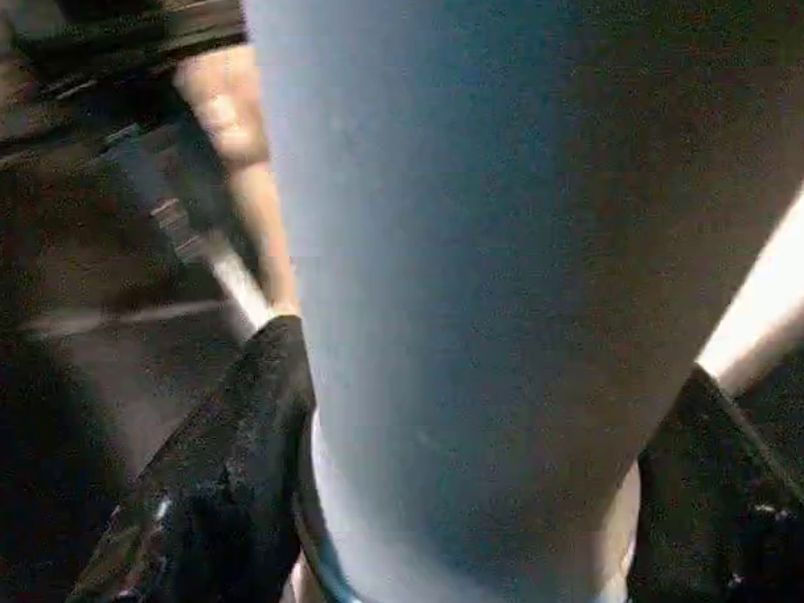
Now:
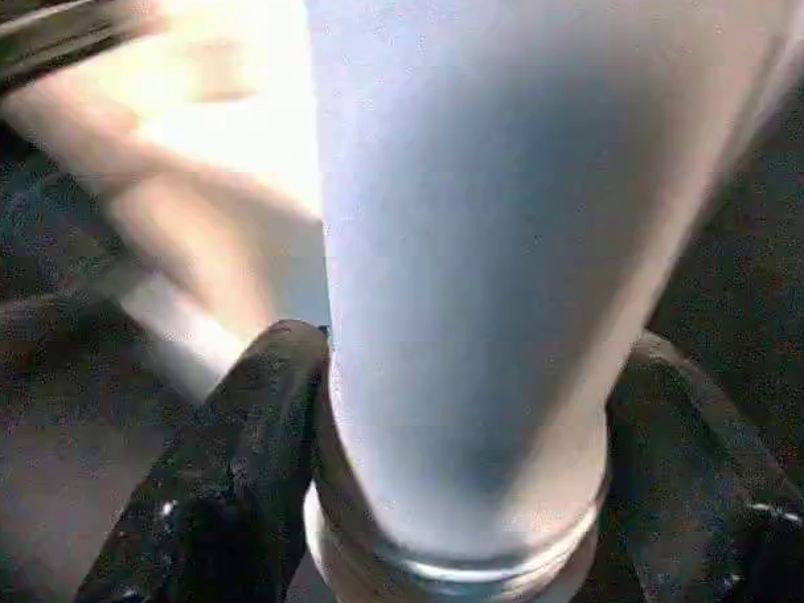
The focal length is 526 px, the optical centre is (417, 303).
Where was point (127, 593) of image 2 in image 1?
on the gripper
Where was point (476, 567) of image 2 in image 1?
out of view
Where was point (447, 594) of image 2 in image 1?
out of view
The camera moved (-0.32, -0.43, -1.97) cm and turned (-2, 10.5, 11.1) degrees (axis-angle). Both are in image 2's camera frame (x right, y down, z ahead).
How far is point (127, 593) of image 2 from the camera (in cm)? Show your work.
In image 1: it moves with the camera, so can't triangulate
Estimated depth ≈ 5.0 cm
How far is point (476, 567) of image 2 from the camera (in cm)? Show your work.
In image 1: out of view, so can't triangulate
Estimated depth ≈ 7.5 cm
